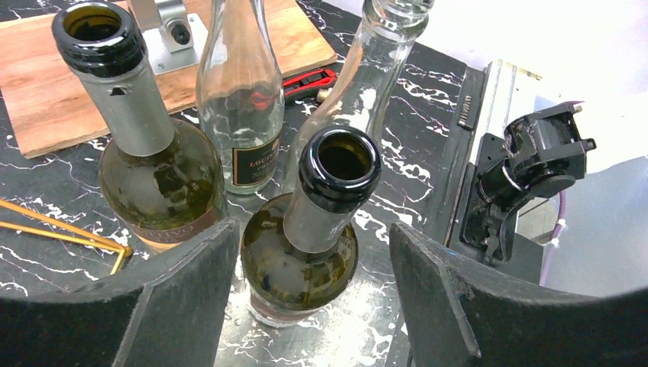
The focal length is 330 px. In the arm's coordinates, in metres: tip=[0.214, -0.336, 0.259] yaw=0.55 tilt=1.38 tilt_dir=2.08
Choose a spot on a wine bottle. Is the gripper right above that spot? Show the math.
Wine bottle: at (239, 83)
Where the gripper would land: (312, 226)
Offset right in the picture ~ -0.049 m
Offset up in the picture ~ 0.138 m
Picture right, in the arm's axes = (cos(yaw), sin(yaw)) = (cos(0.55), sin(0.55)) = (0.853, 0.523)
Picture up, in the arm's axes = (-sin(yaw), cos(yaw)) = (-0.523, 0.853)
Move = offset right * picture right + offset up * picture up = -0.049 * (0.853, 0.523) + 0.138 * (-0.523, 0.853) = (-0.114, 0.092) m
Target = tip + move = (0.214, -0.336) + (-0.114, 0.092) = (0.100, -0.244) m
Distance to move = sqrt((-0.114)**2 + 0.092**2) = 0.146 m
Lined up (within 0.02 m)? 0.146 >= 0.02, so no
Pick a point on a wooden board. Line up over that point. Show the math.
Wooden board: at (57, 121)
Where the gripper would land: (312, 226)
Offset right in the picture ~ -0.276 m
Offset up in the picture ~ 0.201 m
Picture right, in the arm's axes = (cos(yaw), sin(yaw)) = (cos(0.55), sin(0.55)) = (0.853, 0.523)
Picture up, in the arm's axes = (-sin(yaw), cos(yaw)) = (-0.523, 0.853)
Move = offset right * picture right + offset up * picture up = -0.276 * (0.853, 0.523) + 0.201 * (-0.523, 0.853) = (-0.341, 0.027) m
Target = tip + move = (0.214, -0.336) + (-0.341, 0.027) = (-0.127, -0.309) m
Distance to move = sqrt((-0.341)**2 + 0.027**2) = 0.342 m
Lined up to begin with (within 0.02 m)? 0.342 >= 0.02, so no
